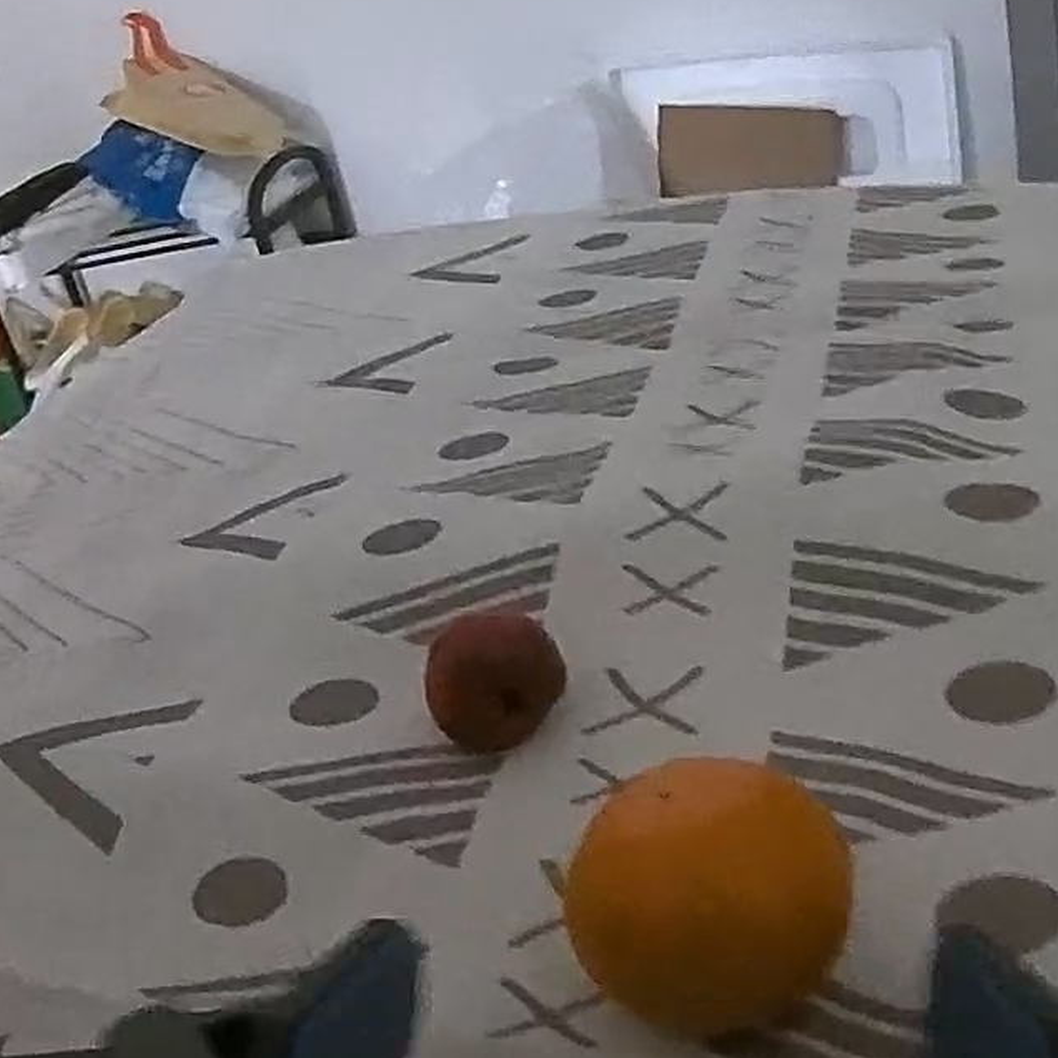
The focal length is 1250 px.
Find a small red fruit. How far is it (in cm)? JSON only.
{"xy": [489, 679], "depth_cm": 21.4}
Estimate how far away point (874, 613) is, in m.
0.229
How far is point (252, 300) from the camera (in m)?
0.457
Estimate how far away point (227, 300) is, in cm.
46.4
